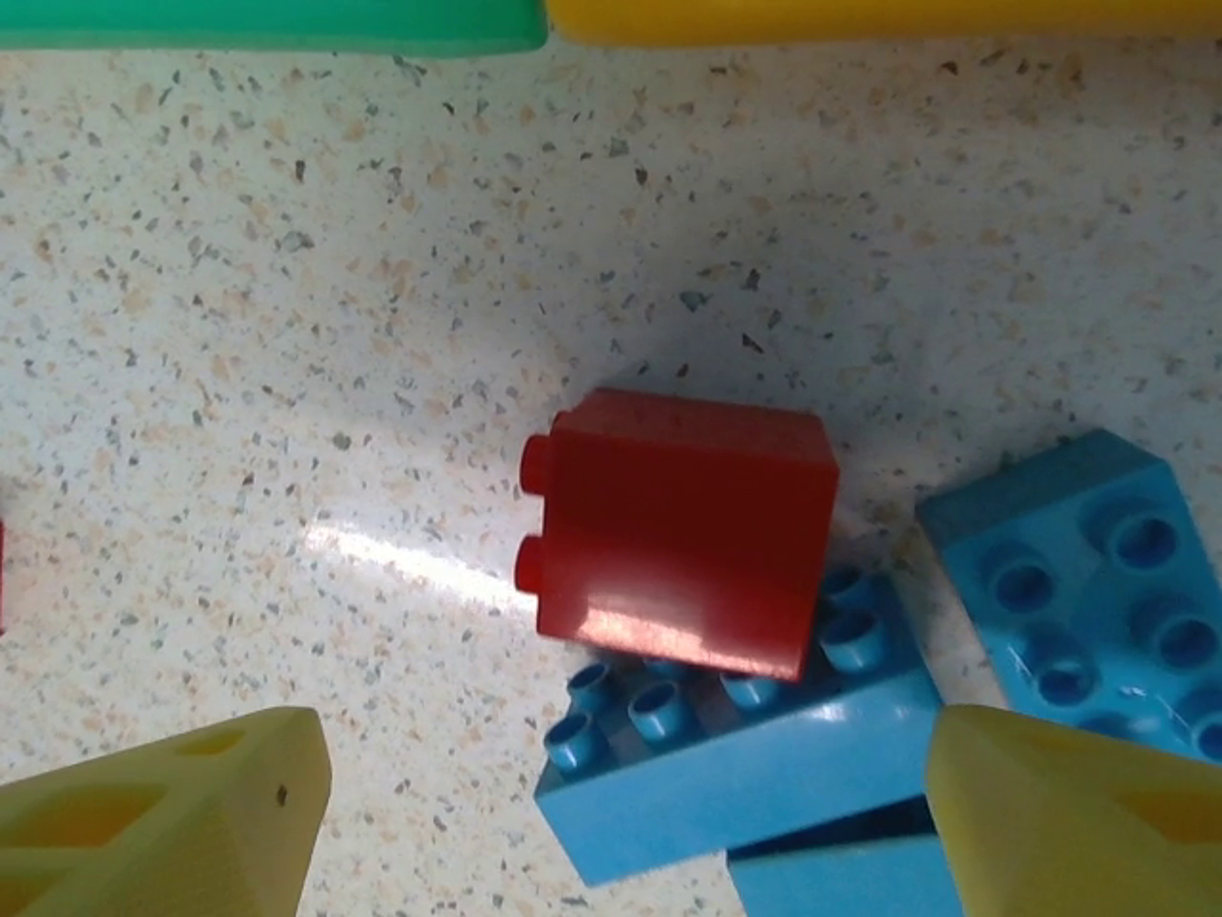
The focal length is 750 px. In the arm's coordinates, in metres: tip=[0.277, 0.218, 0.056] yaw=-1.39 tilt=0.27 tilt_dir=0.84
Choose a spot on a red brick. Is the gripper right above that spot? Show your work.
Red brick: pixel (678, 507)
Going straight down, the gripper lands at: (643, 677)
Offset right in the picture ≈ 0.005 m
Offset up in the picture ≈ 0.026 m
Picture right, in the arm's axes = (cos(yaw), sin(yaw)) = (cos(-1.39), sin(-1.39)) = (0.180, -0.984)
Picture up, in the arm's axes = (-sin(yaw), cos(yaw)) = (0.984, 0.180)
Move = offset right · picture right + offset up · picture up = 0.005 · (0.180, -0.984) + 0.026 · (0.984, 0.180) = (0.026, 0.000) m
New position = tip + move = (0.277, 0.218) + (0.026, 0.000) = (0.303, 0.218) m
Length of the move = √(0.026² + 0.000²) = 0.026 m
Lined up (within 0.02 m)? 0.026 ≥ 0.02, so no
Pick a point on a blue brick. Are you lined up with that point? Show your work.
Blue brick: pixel (762, 763)
Going straight down, the gripper lands at: (643, 677)
Offset right in the picture ≈ 0.018 m
Offset up in the picture ≈ -0.013 m
Picture right, in the arm's axes = (cos(yaw), sin(yaw)) = (cos(-1.39), sin(-1.39)) = (0.180, -0.984)
Picture up, in the arm's axes = (-sin(yaw), cos(yaw)) = (0.984, 0.180)
Move = offset right · picture right + offset up · picture up = 0.018 · (0.180, -0.984) + (-0.013) · (0.984, 0.180) = (-0.010, -0.020) m
New position = tip + move = (0.277, 0.218) + (-0.010, -0.020) = (0.267, 0.198) m
Length of the move = √((-0.010)² + (-0.020)²) = 0.022 m
Lined up (within 0.02 m)? 0.022 ≥ 0.02, so no
